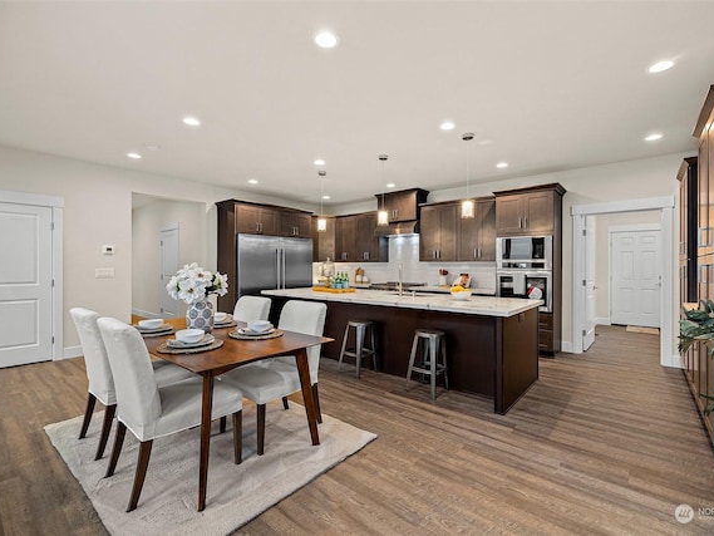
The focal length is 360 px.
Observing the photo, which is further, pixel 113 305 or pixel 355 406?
pixel 113 305

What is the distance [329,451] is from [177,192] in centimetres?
489

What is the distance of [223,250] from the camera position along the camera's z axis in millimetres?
6092

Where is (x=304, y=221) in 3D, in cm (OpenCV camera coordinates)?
(-101, -90, 694)

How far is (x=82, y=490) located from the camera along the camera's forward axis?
6.65ft

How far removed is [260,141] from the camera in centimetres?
400

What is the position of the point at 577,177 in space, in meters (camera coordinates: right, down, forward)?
(3.14, -1.28, 4.98)

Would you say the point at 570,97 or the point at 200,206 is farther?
the point at 200,206

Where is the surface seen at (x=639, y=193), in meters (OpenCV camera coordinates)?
(3.66, -0.96, 4.52)

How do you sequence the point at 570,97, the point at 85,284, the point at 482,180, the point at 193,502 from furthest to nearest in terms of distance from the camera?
the point at 482,180 > the point at 85,284 > the point at 570,97 > the point at 193,502

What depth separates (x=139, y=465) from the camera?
6.08 ft

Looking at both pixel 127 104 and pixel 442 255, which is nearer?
pixel 127 104

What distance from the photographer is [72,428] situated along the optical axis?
2748mm

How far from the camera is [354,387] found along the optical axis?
3635mm

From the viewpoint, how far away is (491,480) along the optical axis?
81.8 inches

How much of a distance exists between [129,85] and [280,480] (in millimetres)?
3031

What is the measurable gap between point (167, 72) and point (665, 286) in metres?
5.80

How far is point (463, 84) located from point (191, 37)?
6.21ft

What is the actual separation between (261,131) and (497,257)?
12.0 feet

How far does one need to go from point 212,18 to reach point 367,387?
320 cm

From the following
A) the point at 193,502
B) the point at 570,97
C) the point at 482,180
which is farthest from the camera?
the point at 482,180

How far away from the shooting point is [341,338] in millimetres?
4546

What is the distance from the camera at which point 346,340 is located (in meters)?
4.36
